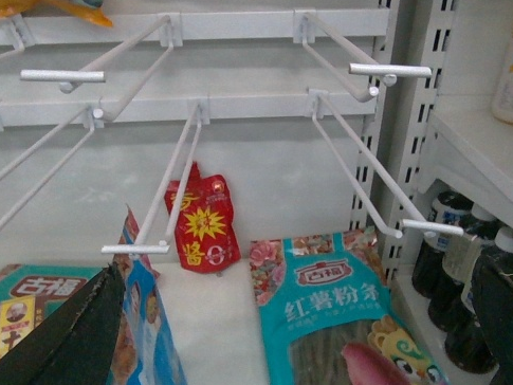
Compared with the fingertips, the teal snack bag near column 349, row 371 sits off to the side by 90 mm right.
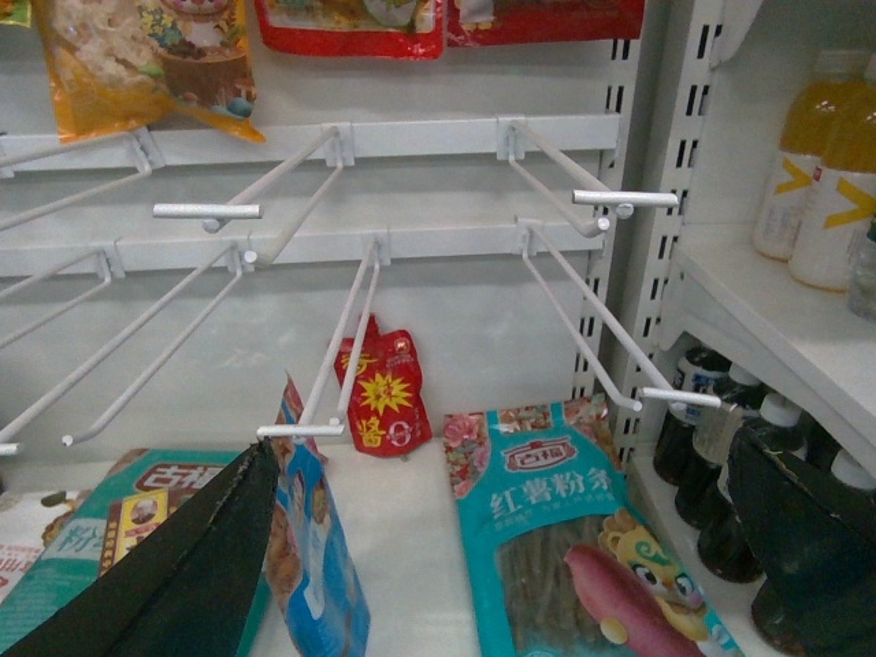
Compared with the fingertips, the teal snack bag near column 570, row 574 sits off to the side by 92 mm right.
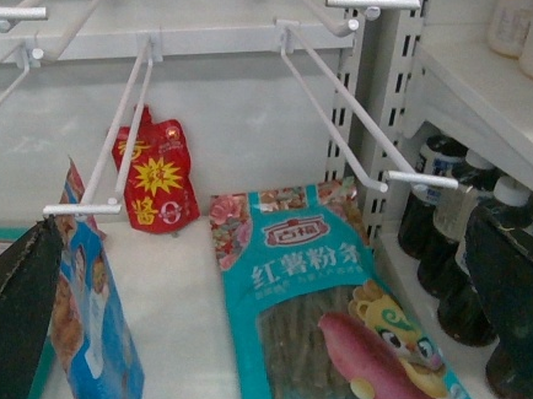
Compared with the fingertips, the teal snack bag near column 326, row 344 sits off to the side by 93 mm right.
